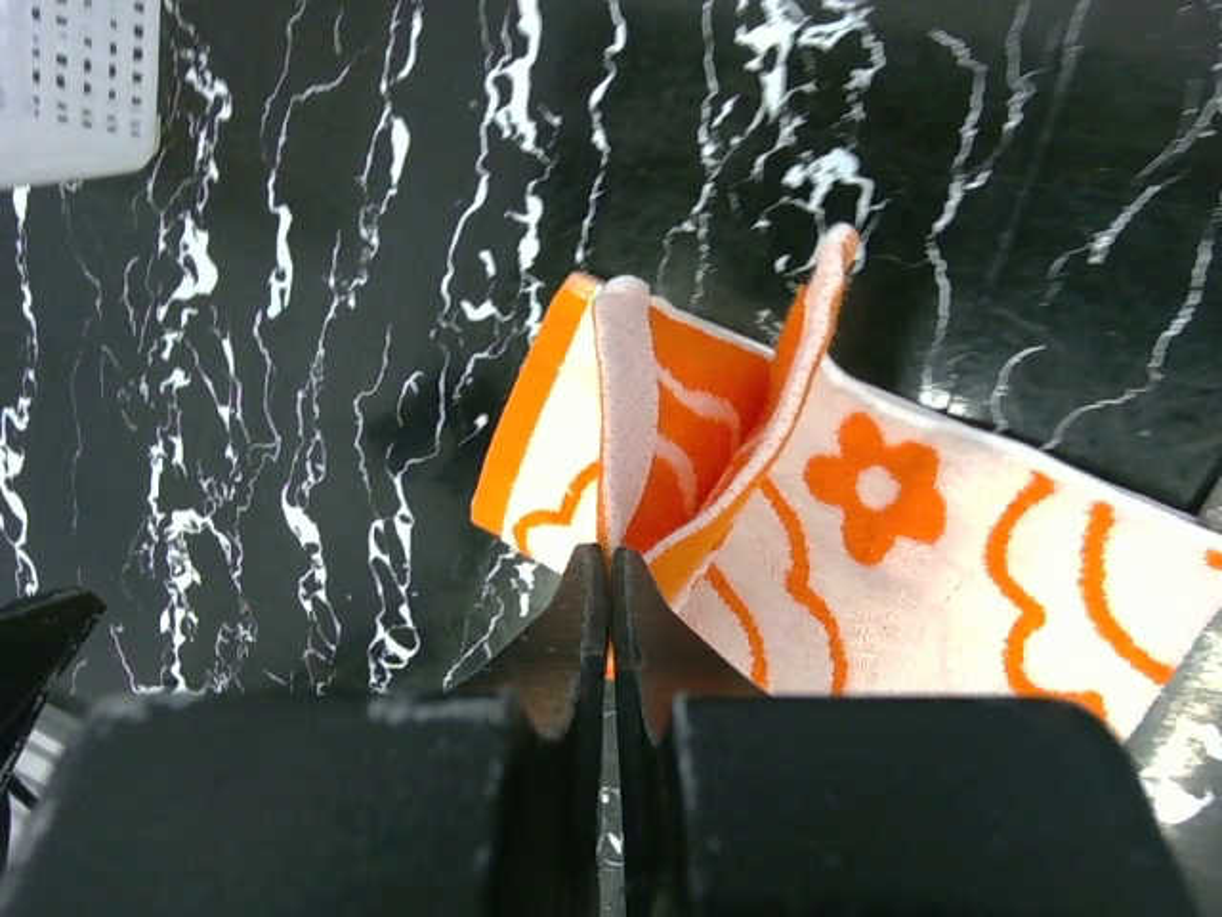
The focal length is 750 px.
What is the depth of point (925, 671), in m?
0.276
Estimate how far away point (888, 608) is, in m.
0.277
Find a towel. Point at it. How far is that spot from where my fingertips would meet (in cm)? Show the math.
Where the fingertips would meet: pixel (609, 564), depth ≈ 14.9 cm
Towel: pixel (854, 543), depth ≈ 27.8 cm
Ahead = object depth - fingertip depth = 27.8 - 14.9 = 12.9 cm
Right of the fingertips ≈ 9.0 cm
Down from the fingertips ≈ 0.9 cm
Total distance = √(ahead² + right² + down²) = √(12.9² + 9.0² + 0.9²) = 15.8 cm
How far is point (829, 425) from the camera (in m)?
0.274
